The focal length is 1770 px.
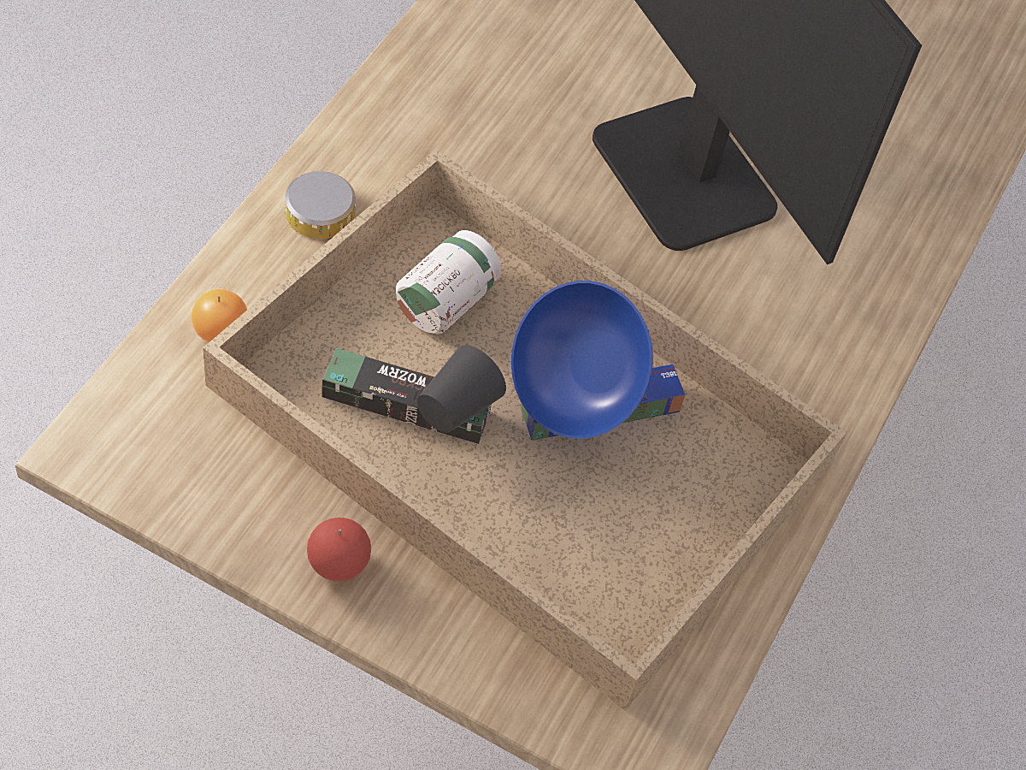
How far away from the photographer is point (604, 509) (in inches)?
77.62

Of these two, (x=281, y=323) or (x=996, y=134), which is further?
(x=996, y=134)

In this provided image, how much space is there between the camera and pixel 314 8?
3.34m

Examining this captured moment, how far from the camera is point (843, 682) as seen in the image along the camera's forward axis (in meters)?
2.67

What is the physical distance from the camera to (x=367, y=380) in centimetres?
199.0

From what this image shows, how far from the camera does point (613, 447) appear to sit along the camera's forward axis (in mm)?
2018

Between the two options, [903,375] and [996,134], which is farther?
[996,134]

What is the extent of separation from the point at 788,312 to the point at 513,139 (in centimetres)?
41.9

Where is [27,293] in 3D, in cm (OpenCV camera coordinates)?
(-79.9, -15.0, 291.3)

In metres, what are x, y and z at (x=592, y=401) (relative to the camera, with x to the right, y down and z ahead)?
(0.090, 0.019, 1.986)

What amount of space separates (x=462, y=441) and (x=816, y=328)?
468 millimetres

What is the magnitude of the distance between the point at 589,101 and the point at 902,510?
94.6 cm

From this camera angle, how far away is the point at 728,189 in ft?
7.37

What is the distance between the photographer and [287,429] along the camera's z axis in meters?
1.94

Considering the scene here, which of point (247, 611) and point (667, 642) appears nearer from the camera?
point (667, 642)

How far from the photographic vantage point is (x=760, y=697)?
104.08 inches

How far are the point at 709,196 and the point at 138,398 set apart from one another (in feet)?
2.48

